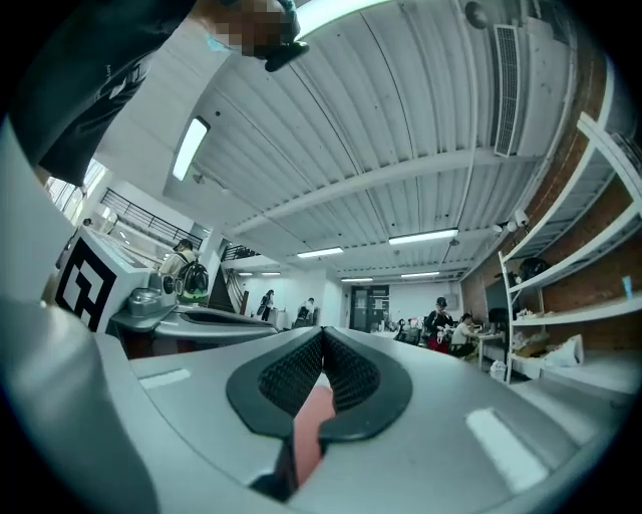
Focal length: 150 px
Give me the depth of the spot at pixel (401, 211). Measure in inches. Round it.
96 inches

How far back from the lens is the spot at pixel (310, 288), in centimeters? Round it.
504 centimeters

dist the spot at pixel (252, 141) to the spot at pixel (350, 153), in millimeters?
1224 millimeters

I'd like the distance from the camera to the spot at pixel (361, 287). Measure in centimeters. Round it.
543 centimeters

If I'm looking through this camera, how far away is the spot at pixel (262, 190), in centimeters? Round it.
236 centimeters

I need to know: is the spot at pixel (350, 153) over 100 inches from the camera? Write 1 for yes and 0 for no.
0

